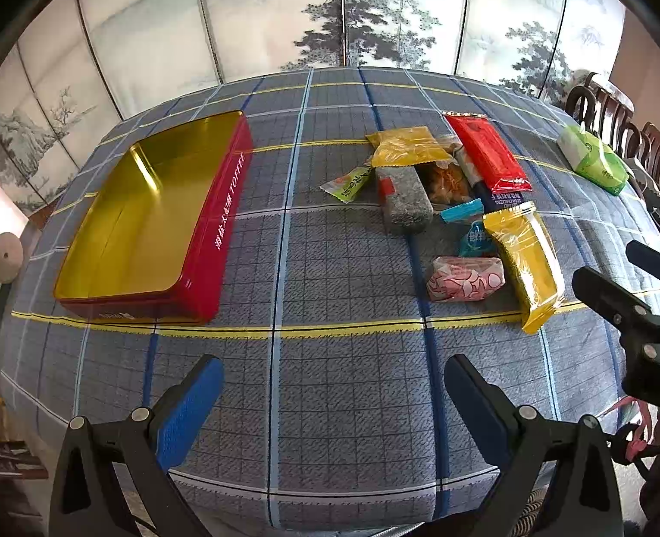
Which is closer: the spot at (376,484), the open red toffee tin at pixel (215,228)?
The spot at (376,484).
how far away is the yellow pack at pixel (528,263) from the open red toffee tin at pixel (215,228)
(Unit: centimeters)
Approx. 23.9 centimeters.
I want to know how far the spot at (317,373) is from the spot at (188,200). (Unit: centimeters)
Approx. 22.1 centimeters.
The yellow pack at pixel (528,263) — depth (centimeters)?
Approx. 16.2 centimeters.
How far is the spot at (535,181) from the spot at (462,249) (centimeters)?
Approx. 19.4 centimeters.
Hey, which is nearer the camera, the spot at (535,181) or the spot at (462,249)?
The spot at (462,249).
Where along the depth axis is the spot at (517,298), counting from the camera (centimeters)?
Approx. 17.0 centimeters.
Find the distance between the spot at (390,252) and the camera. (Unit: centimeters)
Approx. 20.0 centimeters.
